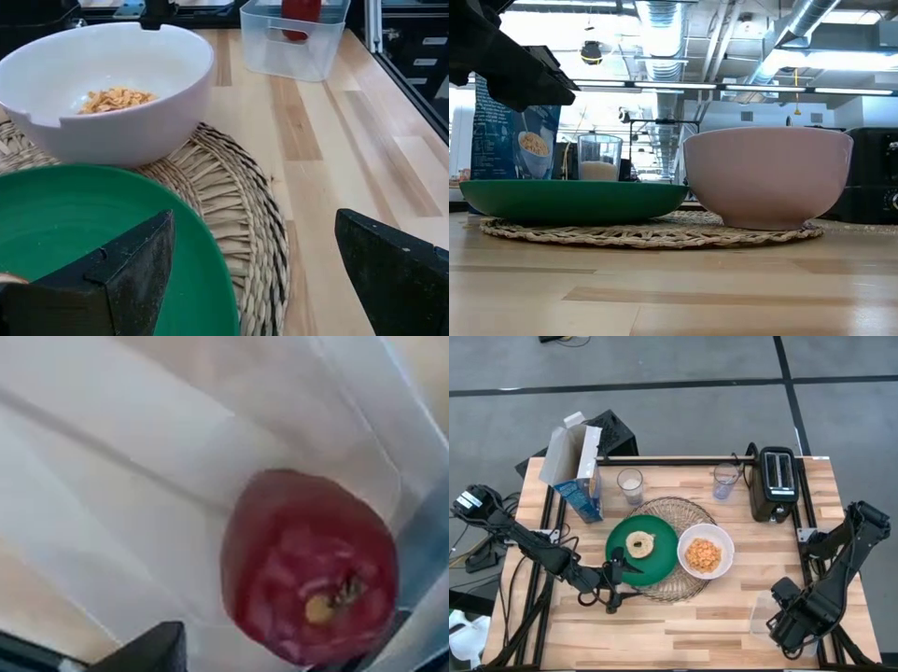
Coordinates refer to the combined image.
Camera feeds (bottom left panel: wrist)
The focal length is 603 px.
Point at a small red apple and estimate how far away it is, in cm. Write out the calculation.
Pixel: (310, 588)
Edge pixels: (220, 557), (397, 583)
Size in pixels = sqrt((397 - 220)**2 + (583 - 557)**2) = 179 px
Real size ~ 6.3 cm
Distance = focal length * real size / size in pixels = 603 * 6.3 / 179 = 21.2 cm
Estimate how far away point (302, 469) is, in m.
0.27
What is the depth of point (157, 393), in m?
0.24
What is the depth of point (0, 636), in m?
0.28
